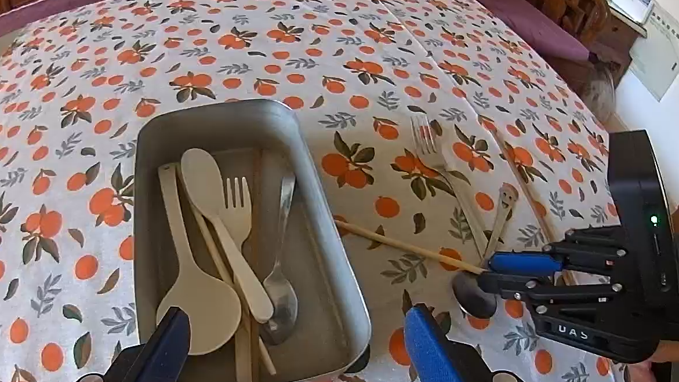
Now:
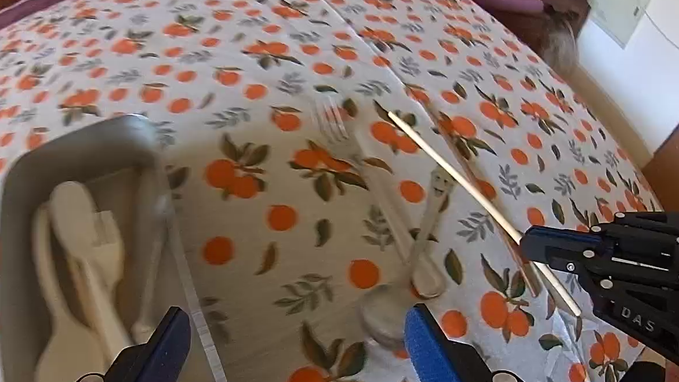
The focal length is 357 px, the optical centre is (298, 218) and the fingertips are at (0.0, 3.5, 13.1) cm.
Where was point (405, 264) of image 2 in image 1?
[481, 257]
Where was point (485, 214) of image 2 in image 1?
[538, 227]
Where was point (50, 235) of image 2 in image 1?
[179, 192]
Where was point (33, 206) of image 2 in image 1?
[157, 165]
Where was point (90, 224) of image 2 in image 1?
[220, 188]
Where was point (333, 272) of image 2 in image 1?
[427, 255]
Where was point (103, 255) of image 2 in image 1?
[232, 216]
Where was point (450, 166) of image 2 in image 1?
[513, 186]
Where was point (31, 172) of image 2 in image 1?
[162, 134]
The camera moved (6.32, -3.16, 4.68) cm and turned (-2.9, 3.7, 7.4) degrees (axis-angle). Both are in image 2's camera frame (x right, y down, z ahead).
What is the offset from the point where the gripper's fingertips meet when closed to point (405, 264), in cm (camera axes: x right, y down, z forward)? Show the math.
Match in image 1: (481, 257)
Lens distortion: too large to triangulate
Depth by eye ≈ 23.2 cm
Right of the camera ≈ 7.2 cm
Down from the camera ≈ 3.1 cm
From the fingertips = (right, down, depth) − fingertips = (7.2, 3.1, 23.2) − (0.0, 3.5, 13.1) = (7.2, -0.4, 10.1) cm
Between the fingers? no
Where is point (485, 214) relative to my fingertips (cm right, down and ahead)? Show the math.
Match in image 1: (538, 227)
Lens distortion: too large to triangulate
Depth by eye ≈ 25.8 cm
Right of the camera ≈ 14.9 cm
Down from the camera ≈ -0.4 cm
From the fingertips = (right, down, depth) − fingertips = (14.9, -0.4, 25.8) − (0.0, 3.5, 13.1) = (14.9, -3.9, 12.7) cm
Between the fingers? no
